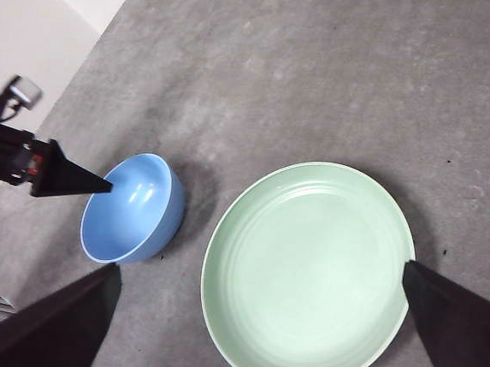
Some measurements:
* **camera-to-bowl at (136, 209) distance:** 50 centimetres
* **Euclidean distance to the plate at (306, 272) from fingertips:** 24 centimetres
* **the bowl at (136, 209) left-right relation to gripper:** left
